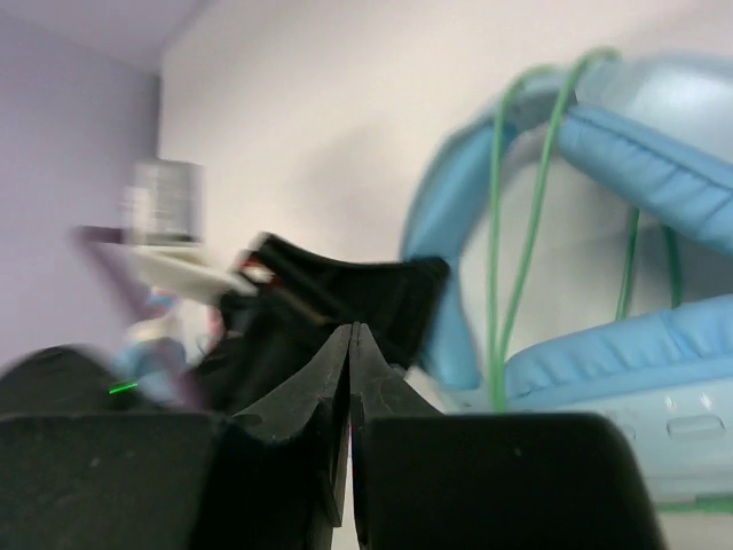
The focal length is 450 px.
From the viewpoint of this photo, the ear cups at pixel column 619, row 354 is 131 mm away.
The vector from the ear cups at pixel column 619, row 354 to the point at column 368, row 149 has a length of 267 mm.
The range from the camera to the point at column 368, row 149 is 356 mm.
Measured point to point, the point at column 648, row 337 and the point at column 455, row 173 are 148 mm apart.
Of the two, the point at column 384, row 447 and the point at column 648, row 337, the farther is the point at column 648, row 337.
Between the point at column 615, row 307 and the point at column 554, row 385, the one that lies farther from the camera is the point at column 615, row 307.
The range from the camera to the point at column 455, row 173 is 251 mm.
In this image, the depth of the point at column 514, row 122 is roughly 231 mm.
